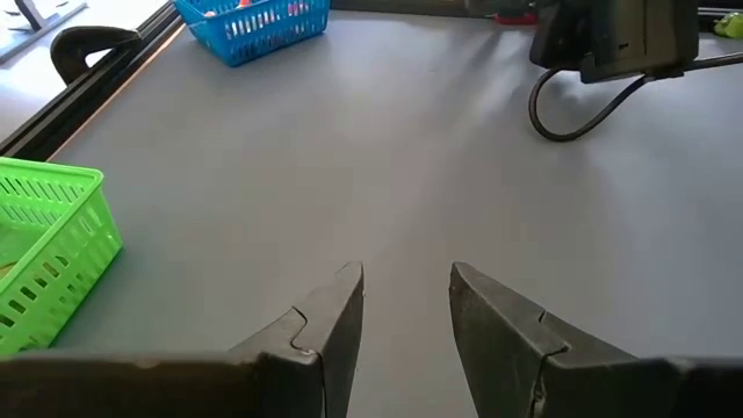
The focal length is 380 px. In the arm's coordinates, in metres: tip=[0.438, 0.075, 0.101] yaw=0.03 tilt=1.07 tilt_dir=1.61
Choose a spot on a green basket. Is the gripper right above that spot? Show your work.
Green basket: at (60, 239)
Spot straight below the gripper: (399, 390)
Offset right in the picture ≈ -0.172 m
Offset up in the picture ≈ 0.057 m
Picture right, in the arm's axes = (cos(yaw), sin(yaw)) = (cos(0.03), sin(0.03)) = (1.000, 0.030)
Picture up, in the arm's axes = (-sin(yaw), cos(yaw)) = (-0.030, 1.000)
Move = offset right × picture right + offset up × picture up = -0.172 × (1.000, 0.030) + 0.057 × (-0.030, 1.000) = (-0.174, 0.052) m
Goal = tip + move = (0.438, 0.075) + (-0.174, 0.052) = (0.264, 0.127) m
Length of the move = √((-0.174)² + 0.052²) = 0.182 m
Lined up (within 0.02 m)? 0.182 ≥ 0.02, so no
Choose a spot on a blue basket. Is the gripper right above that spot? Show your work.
Blue basket: at (253, 29)
Spot straight below the gripper: (399, 390)
Offset right in the picture ≈ -0.134 m
Offset up in the picture ≈ 0.328 m
Picture right, in the arm's axes = (cos(yaw), sin(yaw)) = (cos(0.03), sin(0.03)) = (1.000, 0.030)
Picture up, in the arm's axes = (-sin(yaw), cos(yaw)) = (-0.030, 1.000)
Move = offset right × picture right + offset up × picture up = -0.134 × (1.000, 0.030) + 0.328 × (-0.030, 1.000) = (-0.144, 0.324) m
Goal = tip + move = (0.438, 0.075) + (-0.144, 0.324) = (0.294, 0.399) m
Length of the move = √((-0.144)² + 0.324²) = 0.355 m
Lined up (within 0.02 m)? 0.355 ≥ 0.02, so no
